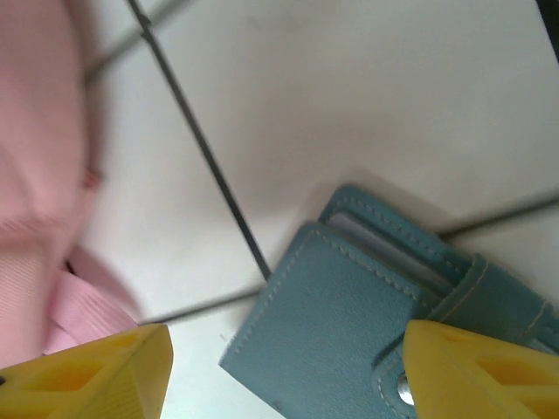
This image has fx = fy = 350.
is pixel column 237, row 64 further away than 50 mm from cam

yes

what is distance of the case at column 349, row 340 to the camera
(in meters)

0.11 m

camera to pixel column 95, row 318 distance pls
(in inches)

6 in

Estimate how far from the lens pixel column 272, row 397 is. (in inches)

5 in

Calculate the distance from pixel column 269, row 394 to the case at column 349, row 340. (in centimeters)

4 cm

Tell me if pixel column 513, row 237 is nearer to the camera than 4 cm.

no

